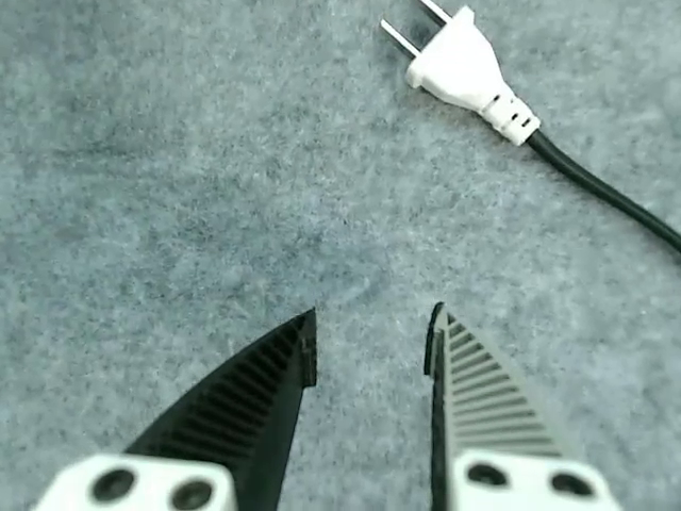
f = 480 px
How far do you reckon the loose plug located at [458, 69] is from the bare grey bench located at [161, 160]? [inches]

3.7 in

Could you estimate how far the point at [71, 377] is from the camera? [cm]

Roughly 15.7 cm.

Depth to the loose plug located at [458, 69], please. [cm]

13.2 cm, roughly.

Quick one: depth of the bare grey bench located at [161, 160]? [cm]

About 15.3 cm.

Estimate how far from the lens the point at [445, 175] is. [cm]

It's roughly 14.3 cm from the lens.

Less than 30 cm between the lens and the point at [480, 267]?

Yes.

